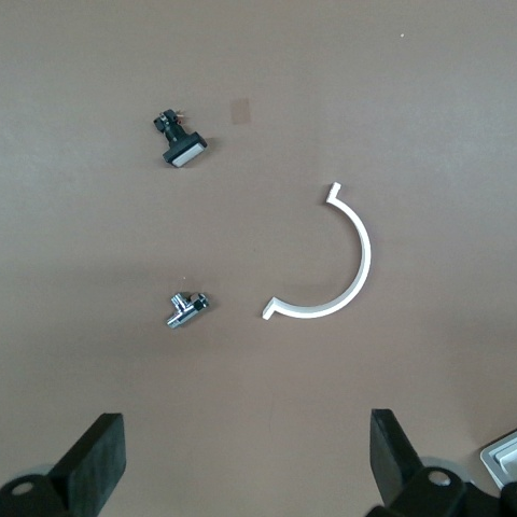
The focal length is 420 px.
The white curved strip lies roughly 38 cm from the fingertips.
